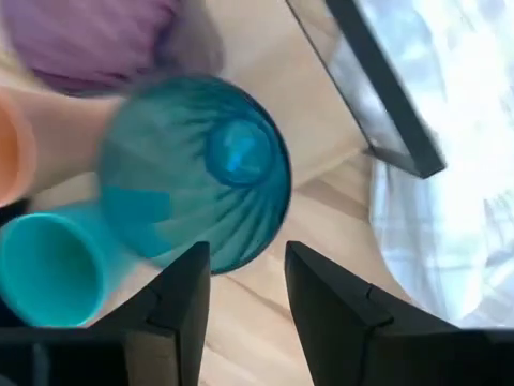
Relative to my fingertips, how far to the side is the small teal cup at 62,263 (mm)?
127 mm left, roughly.

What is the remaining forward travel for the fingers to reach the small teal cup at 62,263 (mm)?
123 mm or so.

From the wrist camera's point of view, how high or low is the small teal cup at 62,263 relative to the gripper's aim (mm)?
I'd say 80 mm down.

